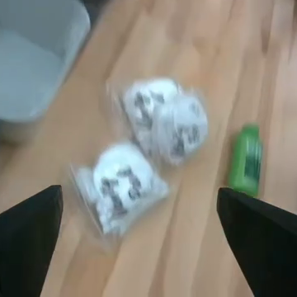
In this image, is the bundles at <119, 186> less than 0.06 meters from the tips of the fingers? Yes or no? no
